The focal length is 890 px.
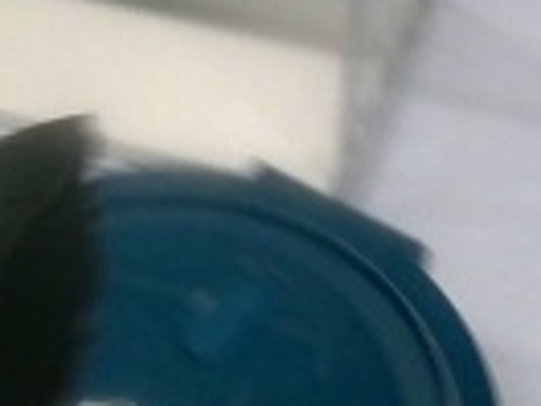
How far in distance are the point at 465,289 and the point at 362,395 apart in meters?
0.11

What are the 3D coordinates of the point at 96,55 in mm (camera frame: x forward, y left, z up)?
(354, 69, 59)

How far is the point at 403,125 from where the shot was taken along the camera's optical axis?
342 millimetres

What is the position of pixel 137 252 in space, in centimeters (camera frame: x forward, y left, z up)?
(21.1, 3.1, -1.1)

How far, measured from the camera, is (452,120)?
34.4 centimetres

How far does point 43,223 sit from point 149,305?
0.13m

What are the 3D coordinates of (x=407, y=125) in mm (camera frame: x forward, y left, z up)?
(342, -53, 30)

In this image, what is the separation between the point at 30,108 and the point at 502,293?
0.596 ft

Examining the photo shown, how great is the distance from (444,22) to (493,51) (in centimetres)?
2.9

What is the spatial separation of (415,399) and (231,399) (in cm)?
3.7

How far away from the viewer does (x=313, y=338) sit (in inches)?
7.58

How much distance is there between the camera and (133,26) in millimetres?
367

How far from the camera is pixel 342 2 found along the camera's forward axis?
14.91 inches

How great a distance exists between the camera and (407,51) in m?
0.37

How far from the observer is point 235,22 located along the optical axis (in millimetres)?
369

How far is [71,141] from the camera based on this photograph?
0.291 feet

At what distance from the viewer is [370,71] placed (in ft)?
1.13
